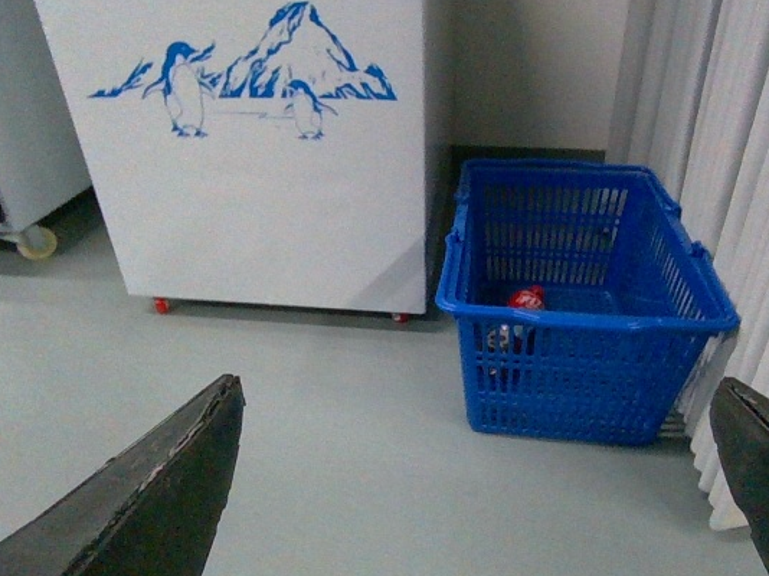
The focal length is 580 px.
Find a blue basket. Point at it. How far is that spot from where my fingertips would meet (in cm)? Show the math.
Where the fingertips would meet: pixel (470, 397), depth ~ 10.0 cm
Blue basket: pixel (583, 363), depth ~ 71.7 cm
Ahead = object depth - fingertip depth = 71.7 - 10.0 = 61.7 cm
Right of the fingertips ~ 19.0 cm
Down from the fingertips ~ 9.6 cm
Straight-line distance = sqrt(ahead**2 + right**2 + down**2) = sqrt(61.7**2 + 19.0**2 + 9.6**2) = 65.3 cm
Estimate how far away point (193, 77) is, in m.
0.78
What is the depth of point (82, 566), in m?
0.06
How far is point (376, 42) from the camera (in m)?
0.74
